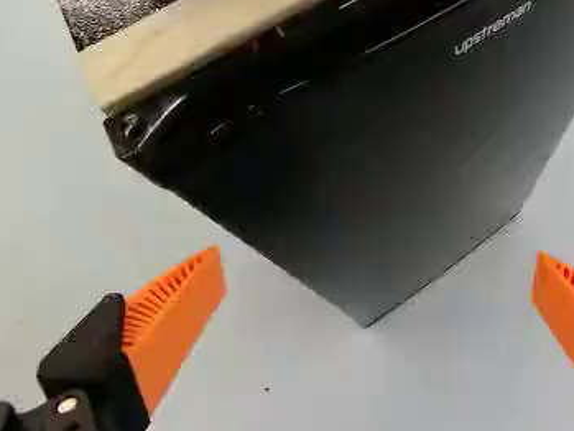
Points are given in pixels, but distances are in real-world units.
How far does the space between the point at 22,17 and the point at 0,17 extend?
4.25 inches

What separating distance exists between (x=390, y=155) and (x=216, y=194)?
151 millimetres

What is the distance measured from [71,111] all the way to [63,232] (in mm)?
448

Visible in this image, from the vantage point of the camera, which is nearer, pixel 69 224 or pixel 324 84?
pixel 324 84

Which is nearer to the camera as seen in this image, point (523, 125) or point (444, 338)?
point (523, 125)

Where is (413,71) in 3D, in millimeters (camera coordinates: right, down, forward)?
(85, -99, 251)

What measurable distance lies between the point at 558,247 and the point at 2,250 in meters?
1.47

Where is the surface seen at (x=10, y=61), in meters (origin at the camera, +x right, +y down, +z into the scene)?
(-0.994, -0.575, 1.654)

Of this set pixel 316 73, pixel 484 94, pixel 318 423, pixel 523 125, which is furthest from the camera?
pixel 318 423

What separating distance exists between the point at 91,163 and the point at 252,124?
1227mm

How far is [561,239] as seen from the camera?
0.84m

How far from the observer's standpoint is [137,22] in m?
0.25

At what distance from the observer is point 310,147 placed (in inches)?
10.62

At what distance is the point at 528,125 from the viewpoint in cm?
43.4

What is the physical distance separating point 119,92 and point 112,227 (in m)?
1.04

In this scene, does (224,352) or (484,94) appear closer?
(484,94)

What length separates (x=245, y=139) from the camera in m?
0.24

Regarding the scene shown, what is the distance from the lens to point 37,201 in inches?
52.08

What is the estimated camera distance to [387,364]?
2.766 feet

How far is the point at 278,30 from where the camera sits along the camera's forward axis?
21.7 centimetres

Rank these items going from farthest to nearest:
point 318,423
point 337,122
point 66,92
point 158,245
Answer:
1. point 66,92
2. point 158,245
3. point 318,423
4. point 337,122

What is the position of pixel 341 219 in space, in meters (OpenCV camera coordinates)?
(0.053, 0.004, 0.383)

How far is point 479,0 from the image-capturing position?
8.75 inches
